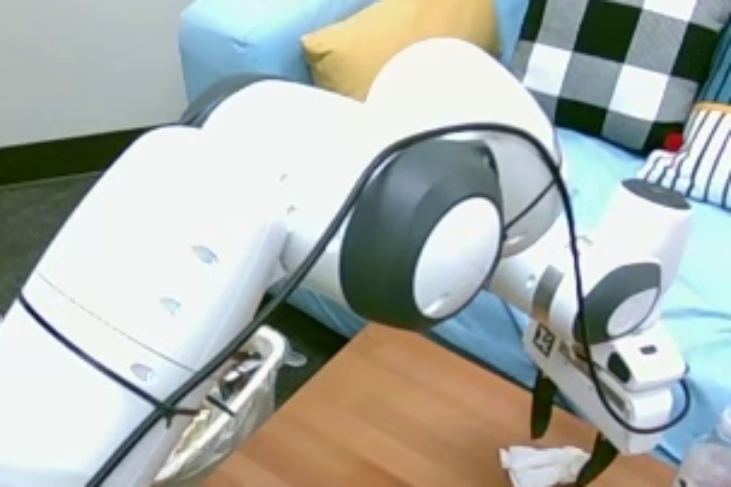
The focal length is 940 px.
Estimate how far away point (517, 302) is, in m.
0.871
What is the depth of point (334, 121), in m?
0.510
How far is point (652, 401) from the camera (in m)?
0.912
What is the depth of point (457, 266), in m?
0.481
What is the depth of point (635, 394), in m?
0.910
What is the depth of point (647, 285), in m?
0.824
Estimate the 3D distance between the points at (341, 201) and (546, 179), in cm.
18.6
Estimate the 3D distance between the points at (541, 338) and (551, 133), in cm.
46.9
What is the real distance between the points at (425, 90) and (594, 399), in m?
0.517
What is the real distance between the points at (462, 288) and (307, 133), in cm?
11.9
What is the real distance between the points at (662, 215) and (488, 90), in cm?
35.9
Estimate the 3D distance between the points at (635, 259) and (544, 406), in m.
0.282
